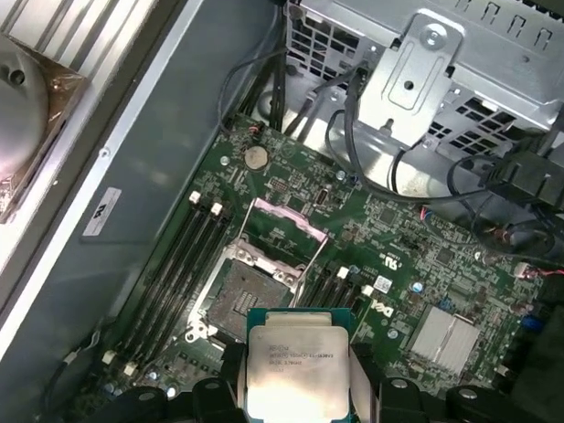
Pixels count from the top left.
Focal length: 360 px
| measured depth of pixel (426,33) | 24 cm |
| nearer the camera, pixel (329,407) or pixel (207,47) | pixel (329,407) |
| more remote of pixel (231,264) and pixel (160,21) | pixel (231,264) |
